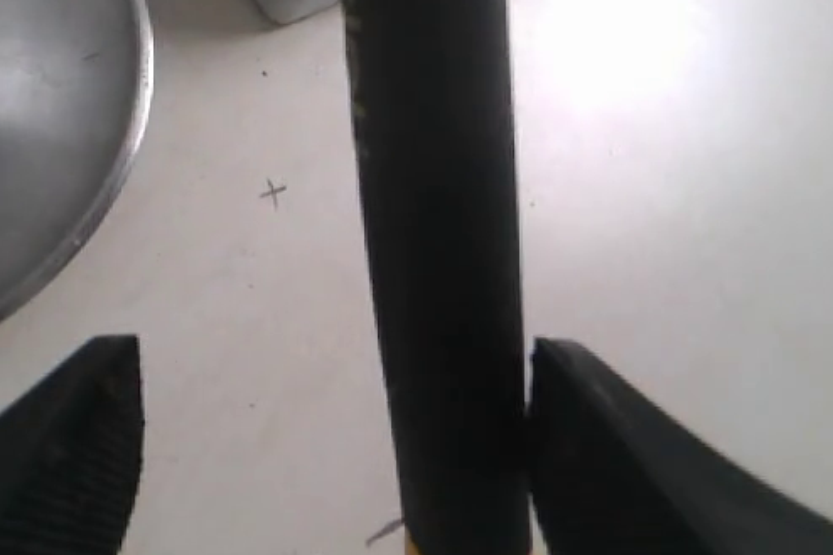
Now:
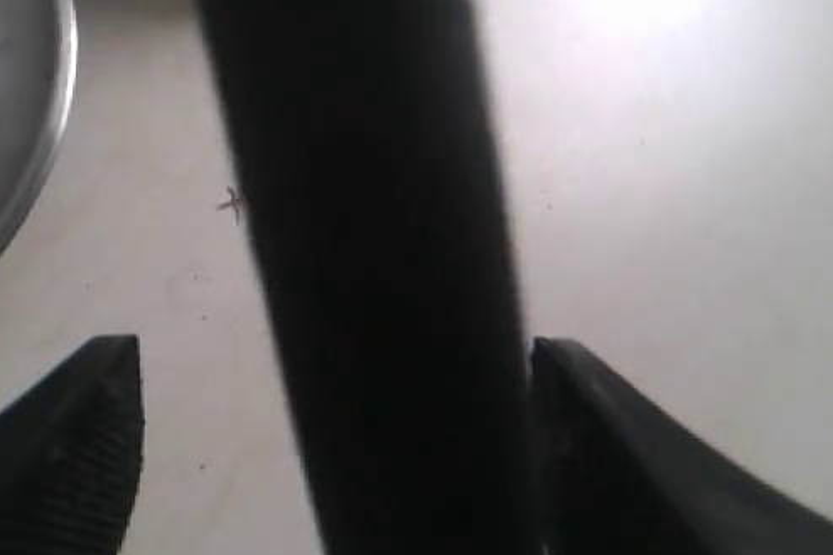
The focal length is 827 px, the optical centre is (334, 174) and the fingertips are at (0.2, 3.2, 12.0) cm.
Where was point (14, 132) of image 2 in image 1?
[106, 126]
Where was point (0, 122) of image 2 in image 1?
[94, 118]
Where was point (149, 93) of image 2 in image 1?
[207, 99]
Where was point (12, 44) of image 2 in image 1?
[102, 54]
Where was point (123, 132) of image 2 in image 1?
[188, 130]
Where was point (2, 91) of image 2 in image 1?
[96, 93]
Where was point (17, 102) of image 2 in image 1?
[108, 102]
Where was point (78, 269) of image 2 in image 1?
[152, 243]
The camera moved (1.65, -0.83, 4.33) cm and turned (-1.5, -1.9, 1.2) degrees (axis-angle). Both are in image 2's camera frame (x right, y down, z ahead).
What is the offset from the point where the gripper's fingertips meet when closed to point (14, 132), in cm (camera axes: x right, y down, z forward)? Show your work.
In image 1: (106, 126)
Lens distortion: small
With the camera's turn undone = (106, 126) rotated by (1.5, 1.9, -1.2) degrees = (134, 109)
Parallax in x = 134 − 14 = 120 px
Pixels from centre = 134 − 334 = -200 px
Depth = (focal length × move right − pixels from centre × move ahead) ÷ parallax = (827 × 1.65 − (-200) × 4.33) ÷ 120 = (1364.55 − (-866)) ÷ 120 = 2230.55 ÷ 120 = 18.6 cm
Right of the camera = (x − centre x) × depth ÷ focal length = (14 − 334) × 18.6 ÷ 827 = -7.2 cm
Down from the camera = (y − centre y) × depth ÷ focal length = (132 − 174) × 18.6 ÷ 827 = -0.9 cm
From the fingertips = (right, down, depth) − fingertips = (-7.2, -0.9, 18.6) − (0.2, 3.2, 12.0) = (-7.4, -4.1, 6.6) cm
If I closed now, would that point be between the fingertips? no
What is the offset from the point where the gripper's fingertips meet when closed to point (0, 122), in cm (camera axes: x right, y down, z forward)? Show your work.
In image 1: (94, 118)
Lens distortion: small
With the camera's turn undone = (94, 118) rotated by (1.5, 1.9, -1.2) degrees = (122, 102)
Parallax in x = 122 − 0 = 122 px
Pixels from centre = 122 − 334 = -212 px
Depth = (focal length × move right − pixels from centre × move ahead) ÷ parallax = (827 × 1.65 − (-212) × 4.33) ÷ 122 = (1364.55 − (-917.96)) ÷ 122 = 2282.51 ÷ 122 = 18.7 cm
Right of the camera = (x − centre x) × depth ÷ focal length = (0 − 334) × 18.7 ÷ 827 = -7.6 cm
Down from the camera = (y − centre y) × depth ÷ focal length = (122 − 174) × 18.7 ÷ 827 = -1.2 cm
From the fingertips = (right, down, depth) − fingertips = (-7.6, -1.2, 18.7) − (0.2, 3.2, 12.0) = (-7.8, -4.4, 6.7) cm
If I closed now, would that point be between the fingertips? no
